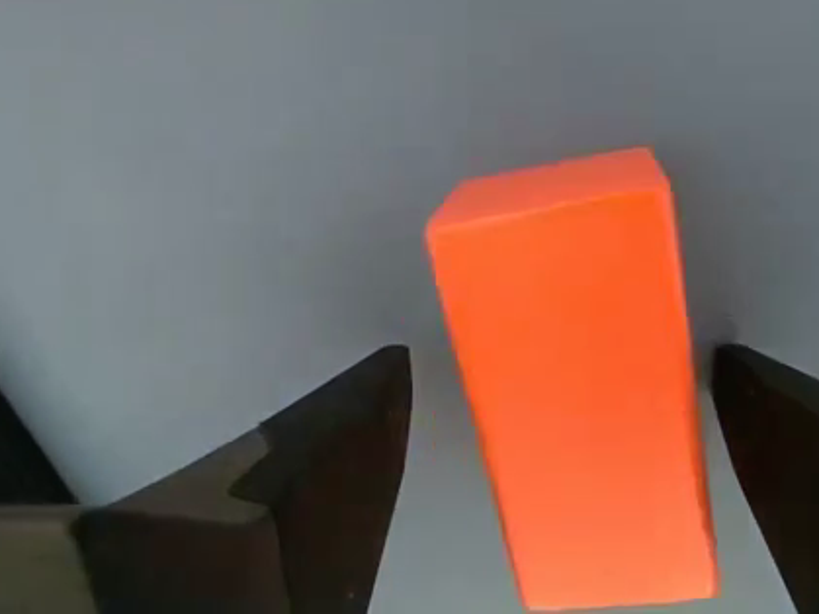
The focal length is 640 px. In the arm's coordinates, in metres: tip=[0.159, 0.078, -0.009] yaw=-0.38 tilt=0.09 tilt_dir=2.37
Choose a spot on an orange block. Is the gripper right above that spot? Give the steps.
Orange block: pixel (579, 370)
Going straight down, the gripper lands at: (562, 378)
Offset right in the image ~ 0.002 m
Offset up in the image ~ 0.013 m
Image right, in the arm's axes = (cos(yaw), sin(yaw)) = (cos(-0.38), sin(-0.38)) = (0.929, -0.371)
Image up, in the arm's axes = (-sin(yaw), cos(yaw)) = (0.371, 0.929)
Move = offset right * image right + offset up * image up = 0.002 * (0.929, -0.371) + 0.013 * (0.371, 0.929) = (0.007, 0.011) m
Target = tip + move = (0.159, 0.078) + (0.007, 0.011) = (0.166, 0.089) m
Distance to move = sqrt(0.007**2 + 0.011**2) = 0.013 m
Lined up (within 0.02 m)? 0.013 < 0.02, so yes
